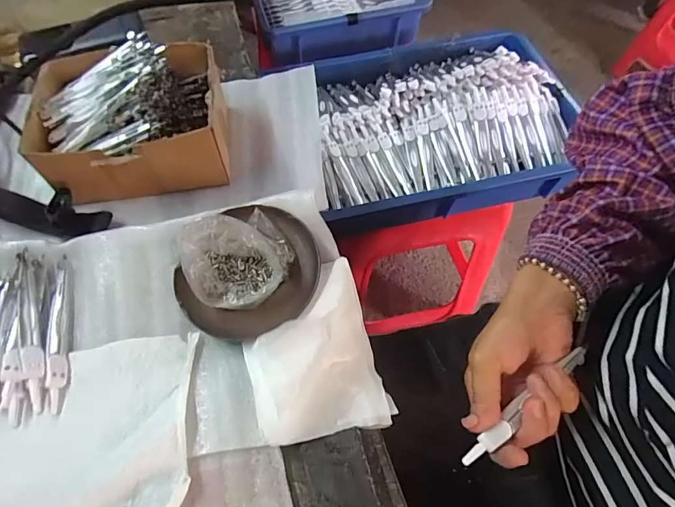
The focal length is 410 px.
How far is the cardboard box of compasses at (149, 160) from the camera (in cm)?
38.1
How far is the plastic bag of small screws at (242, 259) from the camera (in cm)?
32.3
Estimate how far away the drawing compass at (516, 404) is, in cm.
30.4
